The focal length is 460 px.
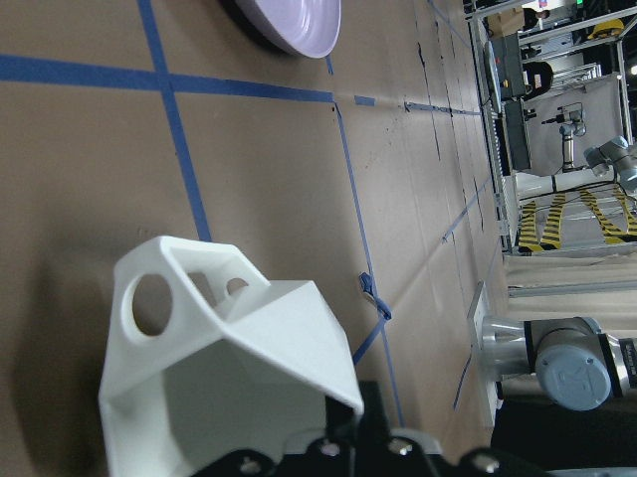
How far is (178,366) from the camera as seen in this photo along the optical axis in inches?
7.16

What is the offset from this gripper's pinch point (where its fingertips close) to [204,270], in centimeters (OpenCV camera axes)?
(-6.5, -4.4, 4.5)

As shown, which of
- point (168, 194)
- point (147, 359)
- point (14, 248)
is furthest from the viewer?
point (168, 194)

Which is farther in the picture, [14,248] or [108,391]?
[14,248]

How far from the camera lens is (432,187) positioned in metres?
0.735

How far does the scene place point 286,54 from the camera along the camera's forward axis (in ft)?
1.266

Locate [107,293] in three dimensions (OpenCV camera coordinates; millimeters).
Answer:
(-104, 27, 222)

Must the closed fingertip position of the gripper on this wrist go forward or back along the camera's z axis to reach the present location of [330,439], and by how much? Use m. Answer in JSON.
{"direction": "back", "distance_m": 0.045}

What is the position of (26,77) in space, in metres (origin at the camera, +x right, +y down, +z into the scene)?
(-0.128, -0.069, 0.197)

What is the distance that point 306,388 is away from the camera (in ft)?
0.603

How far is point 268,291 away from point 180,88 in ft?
0.489

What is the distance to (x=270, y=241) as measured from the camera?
342 millimetres

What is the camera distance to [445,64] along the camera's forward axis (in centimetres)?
89.6

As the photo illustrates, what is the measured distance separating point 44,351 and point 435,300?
0.577m

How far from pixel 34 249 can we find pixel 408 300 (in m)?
0.466

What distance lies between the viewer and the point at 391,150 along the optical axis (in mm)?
589

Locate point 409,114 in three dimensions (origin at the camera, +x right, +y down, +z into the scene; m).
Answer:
(0.125, -0.178, 0.666)

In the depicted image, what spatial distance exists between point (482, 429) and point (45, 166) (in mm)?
884

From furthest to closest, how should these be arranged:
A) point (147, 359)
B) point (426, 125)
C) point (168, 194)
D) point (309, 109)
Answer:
point (426, 125) > point (309, 109) > point (168, 194) > point (147, 359)

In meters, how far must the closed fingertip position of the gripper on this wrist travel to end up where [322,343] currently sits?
0.027

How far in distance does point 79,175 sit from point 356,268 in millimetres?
299

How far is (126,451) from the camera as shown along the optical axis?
0.155 meters

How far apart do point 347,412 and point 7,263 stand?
0.148 m

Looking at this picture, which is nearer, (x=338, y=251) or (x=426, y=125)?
(x=338, y=251)

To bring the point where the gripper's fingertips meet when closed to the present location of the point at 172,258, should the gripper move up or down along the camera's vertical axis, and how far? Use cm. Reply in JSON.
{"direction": "up", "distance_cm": 5.1}

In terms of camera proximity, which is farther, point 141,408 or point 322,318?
point 322,318

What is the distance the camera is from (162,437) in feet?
0.556
